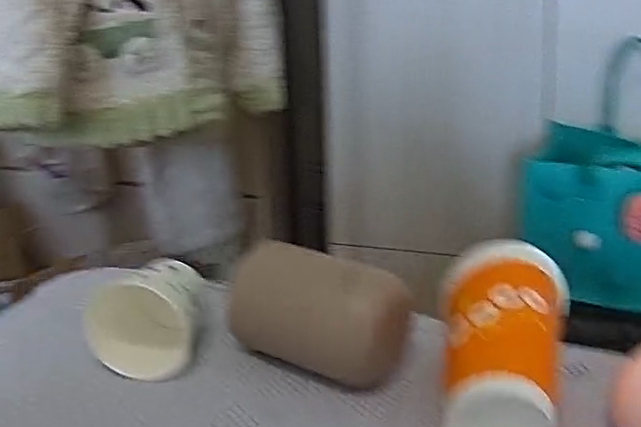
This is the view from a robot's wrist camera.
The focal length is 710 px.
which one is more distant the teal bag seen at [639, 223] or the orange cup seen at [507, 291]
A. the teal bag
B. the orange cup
A
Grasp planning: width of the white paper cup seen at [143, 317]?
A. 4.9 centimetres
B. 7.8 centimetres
B
